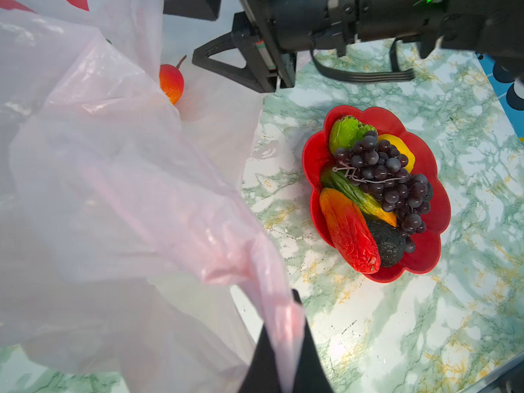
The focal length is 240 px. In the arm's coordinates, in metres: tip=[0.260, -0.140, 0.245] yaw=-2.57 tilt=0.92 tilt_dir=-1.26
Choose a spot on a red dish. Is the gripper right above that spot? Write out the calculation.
Red dish: at (419, 261)
Where the gripper would land: (281, 303)
Error right in the image: about 0.267 m
Error up in the image: about 0.023 m
Image right, in the arm's axes = (cos(yaw), sin(yaw)) = (cos(-2.57), sin(-2.57)) = (-0.841, -0.541)
Image up, in the arm's axes = (-sin(yaw), cos(yaw)) = (0.541, -0.841)
Move = error right * image right + error up * image up = 0.267 * (-0.841, -0.541) + 0.023 * (0.541, -0.841) = (-0.212, -0.164) m
New position = tip + move = (0.260, -0.140) + (-0.212, -0.164) = (0.048, -0.304) m
Distance to move = sqrt((-0.212)^2 + (-0.164)^2) = 0.268 m
Lined up (within 0.02 m)? 0.268 >= 0.02, so no
